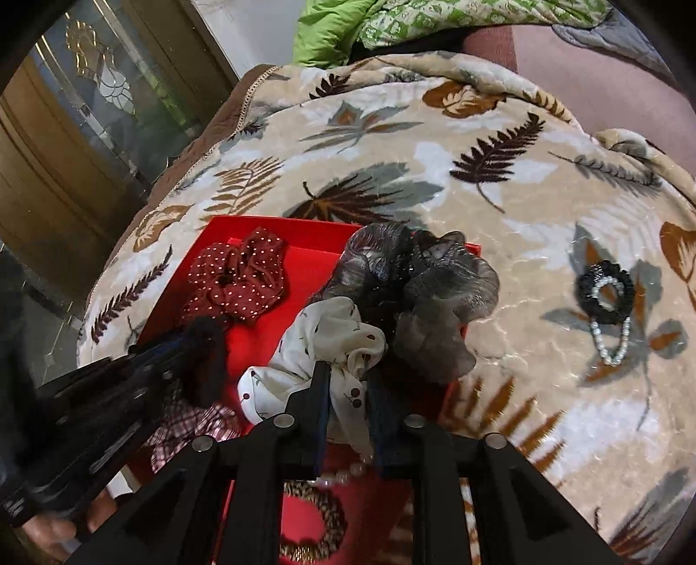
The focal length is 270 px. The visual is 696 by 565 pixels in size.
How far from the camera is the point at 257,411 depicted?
116 mm

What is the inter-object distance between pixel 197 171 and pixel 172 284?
0.333 m

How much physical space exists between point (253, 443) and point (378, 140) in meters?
0.324

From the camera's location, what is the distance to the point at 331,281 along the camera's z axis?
0.148 meters

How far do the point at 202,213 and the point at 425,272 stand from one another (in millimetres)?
317

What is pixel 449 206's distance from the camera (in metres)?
0.202

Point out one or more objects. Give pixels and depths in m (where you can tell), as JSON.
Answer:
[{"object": "hair tie", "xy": [195, 422]}, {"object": "white dotted scrunchie", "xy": [330, 334], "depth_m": 0.119}, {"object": "pearl bracelet", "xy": [343, 476]}, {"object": "leaf-patterned blanket", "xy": [500, 183], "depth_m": 0.196}, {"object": "glass door", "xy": [87, 130]}, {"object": "grey sheer scrunchie", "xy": [426, 286], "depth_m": 0.109}]

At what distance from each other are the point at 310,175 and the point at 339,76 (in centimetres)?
24.1

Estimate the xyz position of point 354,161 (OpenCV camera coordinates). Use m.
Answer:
(0.013, -0.151, 0.263)

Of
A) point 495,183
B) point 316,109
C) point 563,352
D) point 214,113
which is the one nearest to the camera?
point 563,352

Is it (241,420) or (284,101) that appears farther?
(284,101)

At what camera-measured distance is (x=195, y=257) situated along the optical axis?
22.1 centimetres

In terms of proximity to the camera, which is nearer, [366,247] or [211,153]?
[366,247]

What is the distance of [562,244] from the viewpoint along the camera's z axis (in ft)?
0.495

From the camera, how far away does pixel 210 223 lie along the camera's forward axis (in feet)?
0.746

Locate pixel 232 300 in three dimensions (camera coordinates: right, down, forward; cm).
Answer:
(-8.1, 0.1, 18.3)

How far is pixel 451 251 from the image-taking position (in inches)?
4.54

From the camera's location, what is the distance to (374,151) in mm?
266
